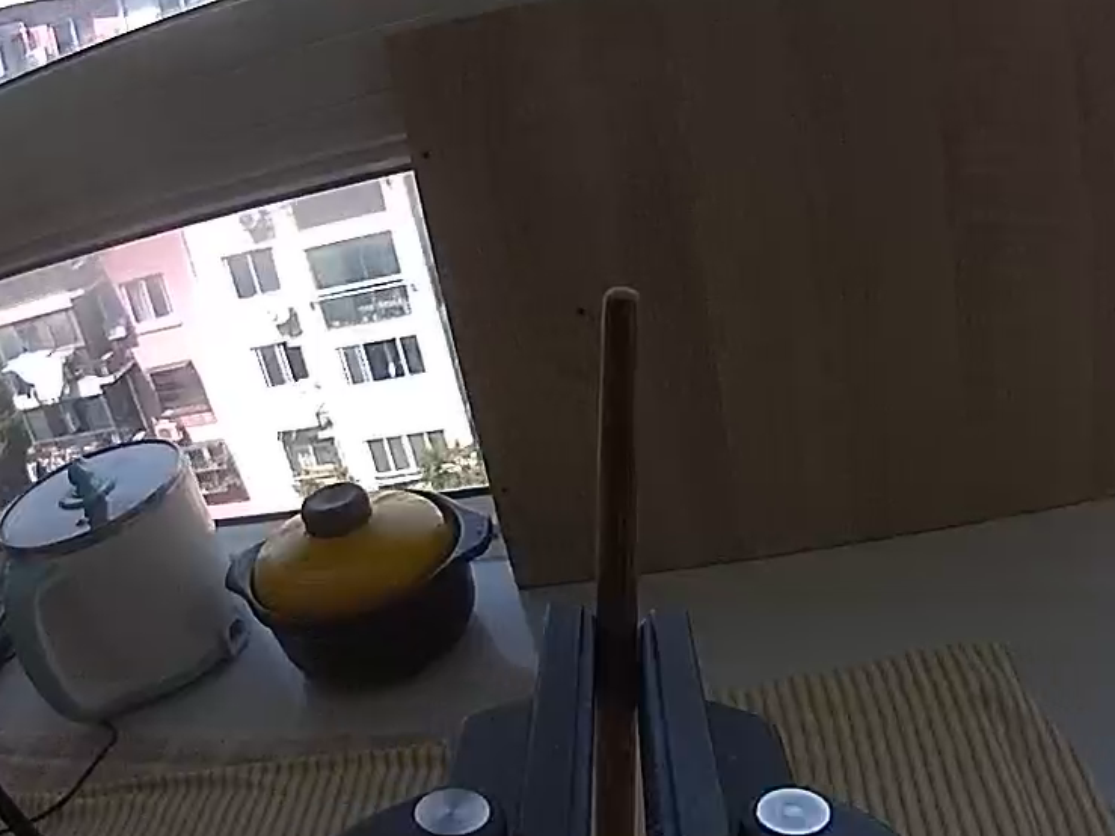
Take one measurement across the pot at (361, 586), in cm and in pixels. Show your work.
Real span ~ 14.0 cm
Edges: (310, 495), (441, 653)
Span in the image = sqrt((441 - 310)**2 + (653 - 495)**2) = 205 px
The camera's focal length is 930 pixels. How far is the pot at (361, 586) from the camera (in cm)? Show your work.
Distance from the camera = focal length * real span / span in the image = 930 * 14.0 / 205 = 63.5 cm
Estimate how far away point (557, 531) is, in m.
0.68
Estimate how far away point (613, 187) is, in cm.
58.5
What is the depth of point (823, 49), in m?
0.55
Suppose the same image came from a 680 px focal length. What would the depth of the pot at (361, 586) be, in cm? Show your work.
Distance from the camera = focal length * real span / span in the image = 680 * 14.0 / 205 = 46.4 cm
